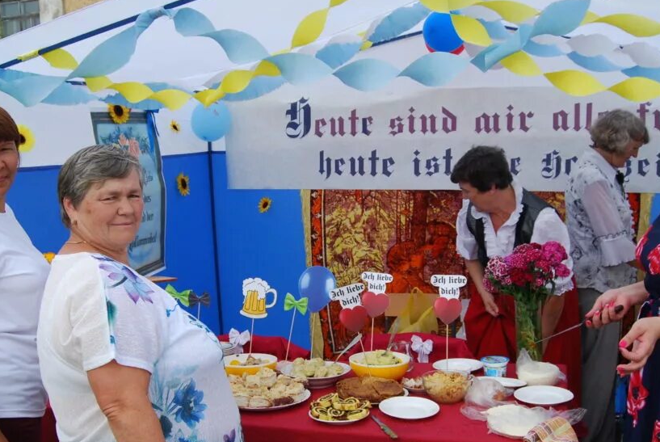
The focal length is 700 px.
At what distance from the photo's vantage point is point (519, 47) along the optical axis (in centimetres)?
247

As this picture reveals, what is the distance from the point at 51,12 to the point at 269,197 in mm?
16181

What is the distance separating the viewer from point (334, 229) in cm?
500

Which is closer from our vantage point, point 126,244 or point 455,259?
point 126,244

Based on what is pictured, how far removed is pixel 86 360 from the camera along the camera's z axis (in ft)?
4.46

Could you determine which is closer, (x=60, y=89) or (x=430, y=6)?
(x=430, y=6)

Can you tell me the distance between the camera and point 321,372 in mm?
2649

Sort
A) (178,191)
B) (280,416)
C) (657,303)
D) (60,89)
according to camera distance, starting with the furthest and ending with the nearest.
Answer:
1. (178,191)
2. (60,89)
3. (280,416)
4. (657,303)

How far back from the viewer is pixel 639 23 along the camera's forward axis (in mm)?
2612

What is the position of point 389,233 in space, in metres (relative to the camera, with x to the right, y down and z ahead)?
(0.42, 0.09, 4.91)

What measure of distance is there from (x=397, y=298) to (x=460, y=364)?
1756mm

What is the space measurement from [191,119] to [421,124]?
1520 mm

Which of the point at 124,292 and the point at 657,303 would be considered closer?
the point at 124,292

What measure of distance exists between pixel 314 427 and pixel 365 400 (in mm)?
242

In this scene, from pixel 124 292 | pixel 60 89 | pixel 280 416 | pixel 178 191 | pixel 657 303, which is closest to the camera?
pixel 124 292

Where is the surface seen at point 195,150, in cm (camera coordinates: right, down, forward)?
(-94, -49, 492)

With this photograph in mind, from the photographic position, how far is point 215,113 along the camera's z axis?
15.2 feet

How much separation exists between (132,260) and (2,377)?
2.20 meters

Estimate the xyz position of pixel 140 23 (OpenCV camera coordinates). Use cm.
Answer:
(-73, -76, 272)

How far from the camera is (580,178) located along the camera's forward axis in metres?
3.66

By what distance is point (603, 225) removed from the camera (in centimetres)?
367

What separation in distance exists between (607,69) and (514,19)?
71 cm

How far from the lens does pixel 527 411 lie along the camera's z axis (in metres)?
2.12
